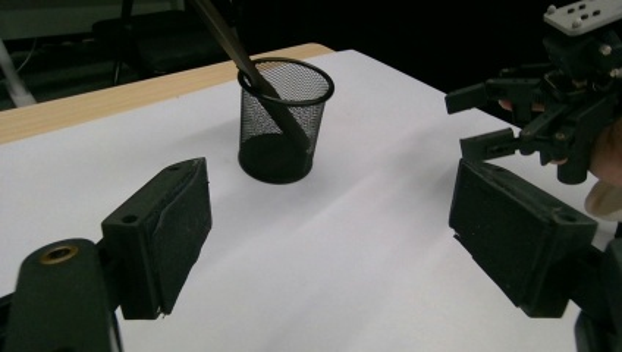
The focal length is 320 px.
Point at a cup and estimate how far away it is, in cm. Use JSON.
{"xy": [282, 115], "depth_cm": 27.6}
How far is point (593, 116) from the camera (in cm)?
24.9
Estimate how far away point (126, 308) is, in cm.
7.3
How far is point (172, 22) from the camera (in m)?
1.156
